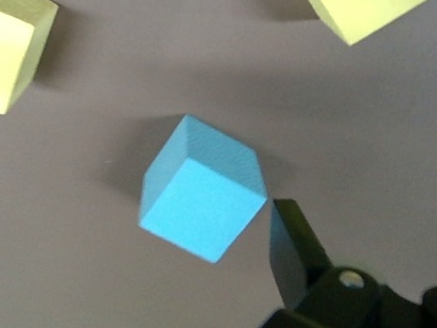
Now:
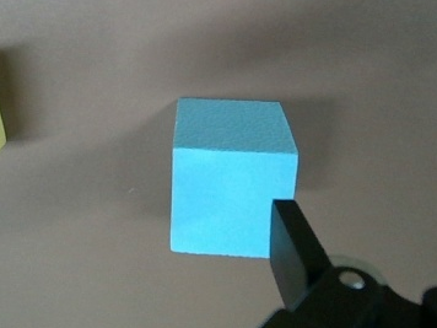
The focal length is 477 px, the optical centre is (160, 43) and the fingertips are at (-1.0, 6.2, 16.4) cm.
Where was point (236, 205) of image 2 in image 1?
[209, 215]
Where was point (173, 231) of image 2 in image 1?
[148, 213]
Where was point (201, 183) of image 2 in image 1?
[189, 188]
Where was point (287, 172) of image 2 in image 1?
[253, 208]
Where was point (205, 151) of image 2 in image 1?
[202, 167]
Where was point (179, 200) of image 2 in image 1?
[167, 194]
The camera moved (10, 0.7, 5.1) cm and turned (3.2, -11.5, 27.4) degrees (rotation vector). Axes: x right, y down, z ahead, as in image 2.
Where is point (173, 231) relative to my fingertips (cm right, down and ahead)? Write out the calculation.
Match in image 1: (148, 213)
Lens distortion: small
Corrected for the turn = (148, 213) rotated by (-3.2, 11.5, -27.4) degrees = (333, 211)
Disparity in x = 333 − 173 = 160 px
Pixels from centre = 333 − 160 = 173 px
Depth = (focal length × move right − pixels from centre × move ahead) / disparity = (477 × 10 − 173 × 5.1) / 160 = (4770 − 882.3) / 160 = 3887.7 / 160 = 24.3 cm
Right of the camera = (x − centre x) × depth / focal length = (173 − 160) × 24.3 / 477 = 0.7 cm
Down from the camera = (y − centre y) × depth / focal length = (231 − 43) × 24.3 / 477 = 9.6 cm
From the fingertips = (right, down, depth) − fingertips = (0.7, 9.6, 24.3) − (-1.0, 6.2, 16.4) = (1.7, 3.4, 7.9) cm
Would the fingertips close on that exact spot? no
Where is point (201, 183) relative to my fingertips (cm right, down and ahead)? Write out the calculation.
Match in image 1: (189, 188)
Lens distortion: small
Corrected for the turn = (189, 188) rotated by (-3.2, 11.5, -27.4) degrees = (361, 169)
Disparity in x = 361 − 201 = 160 px
Pixels from centre = 361 − 160 = 201 px
Depth = (focal length × move right − pixels from centre × move ahead) / disparity = (477 × 10 − 201 × 5.1) / 160 = (4770 − 1025.1) / 160 = 3744.9 / 160 = 23.4 cm
Right of the camera = (x − centre x) × depth / focal length = (201 − 160) × 23.4 / 477 = 2.0 cm
Down from the camera = (y − centre y) × depth / focal length = (183 − 43) × 23.4 / 477 = 6.9 cm
From the fingertips = (right, down, depth) − fingertips = (2.0, 6.9, 23.4) − (-1.0, 6.2, 16.4) = (3.0, 0.7, 7.0) cm
Would the fingertips close on that exact spot? no
